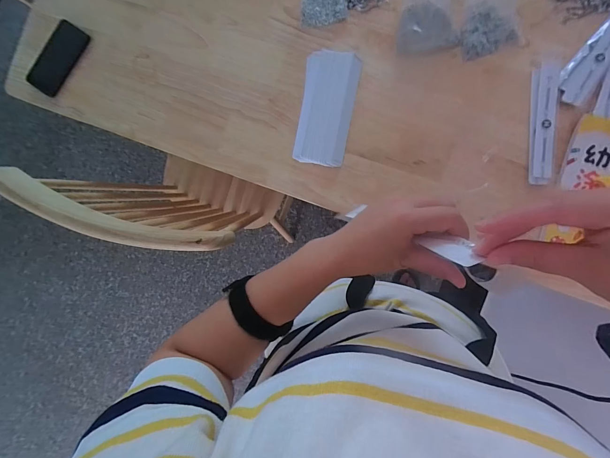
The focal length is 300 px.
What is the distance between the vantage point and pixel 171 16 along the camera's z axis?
24.01 inches

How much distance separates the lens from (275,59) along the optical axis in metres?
0.592

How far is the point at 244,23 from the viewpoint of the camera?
1.968 ft

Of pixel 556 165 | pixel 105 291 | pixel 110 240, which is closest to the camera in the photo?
pixel 110 240

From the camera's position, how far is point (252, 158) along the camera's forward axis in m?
0.588

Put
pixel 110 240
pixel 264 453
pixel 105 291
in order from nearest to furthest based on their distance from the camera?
pixel 264 453 < pixel 110 240 < pixel 105 291

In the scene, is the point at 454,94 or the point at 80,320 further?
the point at 80,320

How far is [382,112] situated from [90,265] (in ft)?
4.929

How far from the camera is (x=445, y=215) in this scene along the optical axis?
25.0 centimetres

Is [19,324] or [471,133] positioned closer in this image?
[471,133]

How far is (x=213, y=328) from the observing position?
314mm

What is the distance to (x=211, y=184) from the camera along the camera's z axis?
36.16 inches

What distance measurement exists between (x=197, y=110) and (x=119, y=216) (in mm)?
270

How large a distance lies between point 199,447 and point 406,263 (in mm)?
203

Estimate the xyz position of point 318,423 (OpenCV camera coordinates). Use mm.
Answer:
(8, 116, 181)

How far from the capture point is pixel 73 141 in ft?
4.404

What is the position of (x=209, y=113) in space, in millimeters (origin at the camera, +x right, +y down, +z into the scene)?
(-189, -227, 597)

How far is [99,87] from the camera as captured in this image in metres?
0.602

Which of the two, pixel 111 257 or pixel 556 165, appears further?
pixel 111 257

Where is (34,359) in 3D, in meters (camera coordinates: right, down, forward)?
(-1.334, 0.644, 1.492)

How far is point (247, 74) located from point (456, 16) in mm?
390

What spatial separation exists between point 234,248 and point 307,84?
87.9 centimetres

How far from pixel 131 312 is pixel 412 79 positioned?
1.438 m
